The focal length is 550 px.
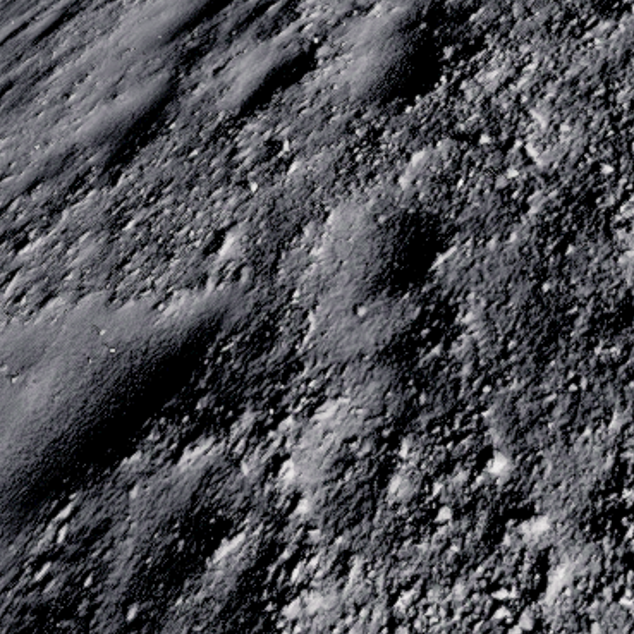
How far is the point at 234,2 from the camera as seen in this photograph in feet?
15.8

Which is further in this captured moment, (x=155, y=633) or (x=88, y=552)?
(x=88, y=552)

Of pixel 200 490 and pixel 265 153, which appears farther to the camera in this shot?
pixel 265 153

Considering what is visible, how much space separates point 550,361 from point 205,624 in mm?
1368

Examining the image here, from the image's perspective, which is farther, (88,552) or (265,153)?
(265,153)

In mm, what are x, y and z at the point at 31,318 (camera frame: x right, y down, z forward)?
(-1607, 7, 3231)

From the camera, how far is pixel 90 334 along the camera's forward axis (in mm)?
2904

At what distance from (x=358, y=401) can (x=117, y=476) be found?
1.05 meters

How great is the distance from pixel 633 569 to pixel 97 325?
8.39ft

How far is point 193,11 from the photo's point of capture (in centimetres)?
511

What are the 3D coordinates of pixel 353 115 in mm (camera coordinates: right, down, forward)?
(208, -1119, 3027)

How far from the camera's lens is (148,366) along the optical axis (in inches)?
101

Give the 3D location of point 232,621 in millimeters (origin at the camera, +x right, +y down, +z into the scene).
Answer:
(-253, 933, 1729)

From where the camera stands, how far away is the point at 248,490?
1.96 meters

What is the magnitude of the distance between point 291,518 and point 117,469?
85 cm

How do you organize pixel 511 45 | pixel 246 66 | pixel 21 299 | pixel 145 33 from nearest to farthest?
pixel 511 45
pixel 21 299
pixel 246 66
pixel 145 33

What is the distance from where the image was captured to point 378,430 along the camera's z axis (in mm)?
1865

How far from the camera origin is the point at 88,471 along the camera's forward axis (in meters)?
2.36

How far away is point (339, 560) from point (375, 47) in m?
2.96

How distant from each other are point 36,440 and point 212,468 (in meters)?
1.03

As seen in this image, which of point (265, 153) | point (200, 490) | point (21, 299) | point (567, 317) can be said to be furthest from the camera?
point (21, 299)

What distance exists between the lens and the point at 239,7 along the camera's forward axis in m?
4.68

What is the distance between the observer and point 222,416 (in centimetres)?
220
